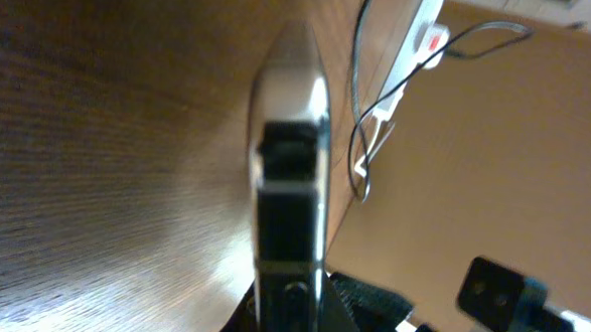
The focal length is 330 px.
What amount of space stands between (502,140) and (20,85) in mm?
947

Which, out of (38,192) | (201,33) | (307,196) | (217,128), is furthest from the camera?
(217,128)

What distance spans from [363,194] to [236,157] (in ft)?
2.644

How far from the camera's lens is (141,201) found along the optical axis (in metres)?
0.116

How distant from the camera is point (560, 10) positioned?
0.731 metres

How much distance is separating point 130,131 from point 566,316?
259mm

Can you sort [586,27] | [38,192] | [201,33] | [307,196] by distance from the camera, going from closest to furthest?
[307,196], [38,192], [201,33], [586,27]

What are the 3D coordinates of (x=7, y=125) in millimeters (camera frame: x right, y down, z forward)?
(-61, -9, 69)

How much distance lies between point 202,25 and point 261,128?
73 mm

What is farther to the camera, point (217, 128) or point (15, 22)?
point (217, 128)

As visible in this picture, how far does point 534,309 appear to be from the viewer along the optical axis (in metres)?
0.198

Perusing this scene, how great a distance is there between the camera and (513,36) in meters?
0.824

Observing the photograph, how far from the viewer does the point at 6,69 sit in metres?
0.064

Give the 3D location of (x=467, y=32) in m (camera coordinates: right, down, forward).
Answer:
(0.462, -0.358, 0.865)

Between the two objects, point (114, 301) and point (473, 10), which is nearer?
point (114, 301)

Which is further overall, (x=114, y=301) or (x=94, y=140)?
(x=114, y=301)

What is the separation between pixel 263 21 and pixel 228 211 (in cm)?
10.2

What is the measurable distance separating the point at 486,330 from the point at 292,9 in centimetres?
23.8

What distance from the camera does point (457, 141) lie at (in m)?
0.856

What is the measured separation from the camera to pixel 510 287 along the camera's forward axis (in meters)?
0.209

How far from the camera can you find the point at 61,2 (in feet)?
0.222

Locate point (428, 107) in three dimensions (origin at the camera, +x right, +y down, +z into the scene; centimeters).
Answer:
(36.6, -16.2, 89.4)

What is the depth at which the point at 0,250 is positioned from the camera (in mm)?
79
